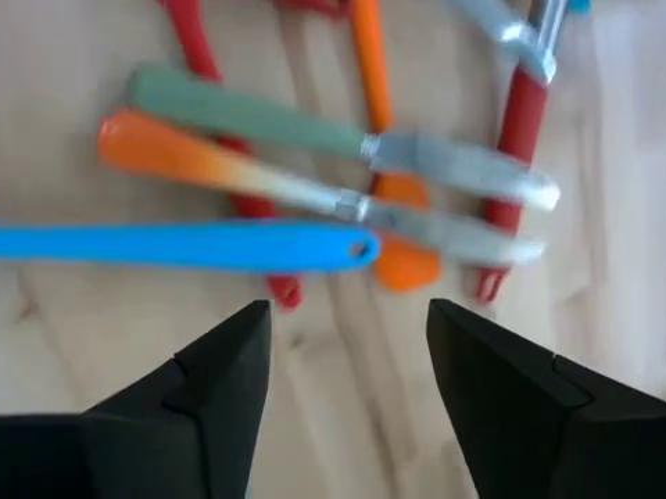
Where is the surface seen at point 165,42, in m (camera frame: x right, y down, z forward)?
(-0.068, -0.084, 0.179)

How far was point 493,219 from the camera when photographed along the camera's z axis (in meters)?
0.250

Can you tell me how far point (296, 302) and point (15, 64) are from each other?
0.150m

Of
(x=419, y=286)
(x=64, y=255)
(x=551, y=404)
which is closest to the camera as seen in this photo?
(x=551, y=404)

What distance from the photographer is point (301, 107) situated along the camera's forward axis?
206 millimetres

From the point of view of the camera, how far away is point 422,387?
271 mm

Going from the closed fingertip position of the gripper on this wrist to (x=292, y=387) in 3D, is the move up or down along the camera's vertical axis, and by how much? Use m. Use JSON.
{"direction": "down", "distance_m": 0.054}

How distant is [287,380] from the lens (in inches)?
9.15

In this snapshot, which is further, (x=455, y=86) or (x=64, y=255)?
(x=455, y=86)

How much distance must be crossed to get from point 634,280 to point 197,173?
311mm

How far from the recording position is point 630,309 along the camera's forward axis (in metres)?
0.332

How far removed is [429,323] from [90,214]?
0.481ft

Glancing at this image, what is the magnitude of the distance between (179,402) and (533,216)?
261 millimetres

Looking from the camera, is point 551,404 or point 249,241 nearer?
point 551,404

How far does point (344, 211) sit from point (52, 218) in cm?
12.3

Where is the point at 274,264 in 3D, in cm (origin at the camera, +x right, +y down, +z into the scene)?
(-2.5, 0.6, 18.6)

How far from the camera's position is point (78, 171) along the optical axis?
0.579 ft

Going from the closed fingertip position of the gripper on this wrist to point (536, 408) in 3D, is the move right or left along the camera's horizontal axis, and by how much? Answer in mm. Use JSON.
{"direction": "right", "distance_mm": 23}

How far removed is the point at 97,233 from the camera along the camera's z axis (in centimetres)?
16.4

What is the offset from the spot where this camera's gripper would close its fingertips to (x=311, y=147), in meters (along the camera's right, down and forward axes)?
(-0.016, -0.064, 0.095)

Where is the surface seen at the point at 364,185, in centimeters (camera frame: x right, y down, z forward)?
(1.5, -3.2, 22.7)

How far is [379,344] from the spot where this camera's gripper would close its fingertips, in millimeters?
147

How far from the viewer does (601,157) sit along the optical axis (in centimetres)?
28.6

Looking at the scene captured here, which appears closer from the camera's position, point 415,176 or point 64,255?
point 64,255

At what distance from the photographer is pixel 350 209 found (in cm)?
21.1

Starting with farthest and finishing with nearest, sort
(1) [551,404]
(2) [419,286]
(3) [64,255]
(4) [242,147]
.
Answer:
(2) [419,286], (4) [242,147], (3) [64,255], (1) [551,404]
